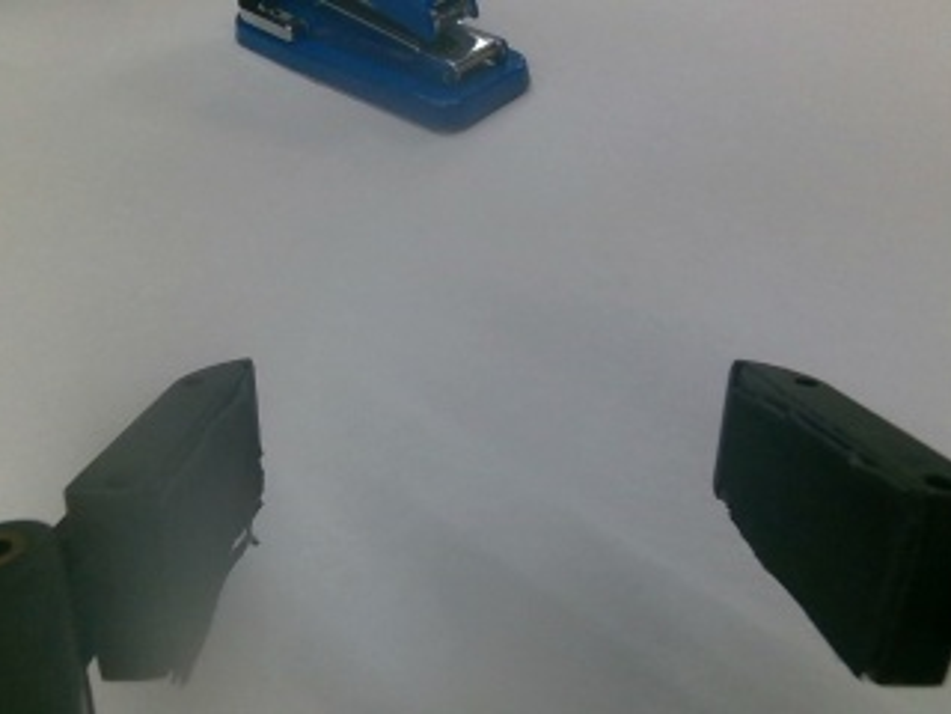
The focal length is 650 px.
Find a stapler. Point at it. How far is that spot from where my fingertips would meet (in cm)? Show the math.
Where the fingertips would meet: pixel (481, 394), depth ≈ 11.2 cm
Stapler: pixel (384, 55), depth ≈ 23.8 cm
Forward = object depth − fingertip depth = 23.8 − 11.2 = 12.6 cm
Right of the fingertips ≈ -2.5 cm
Down from the fingertips ≈ -11.8 cm
Total distance = √(forward² + right² + down²) = √(12.6² + (-2.5)² + (-11.8)²) = 17.4 cm
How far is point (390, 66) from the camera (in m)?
0.236
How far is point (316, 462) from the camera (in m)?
0.146
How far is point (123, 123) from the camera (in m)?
0.244
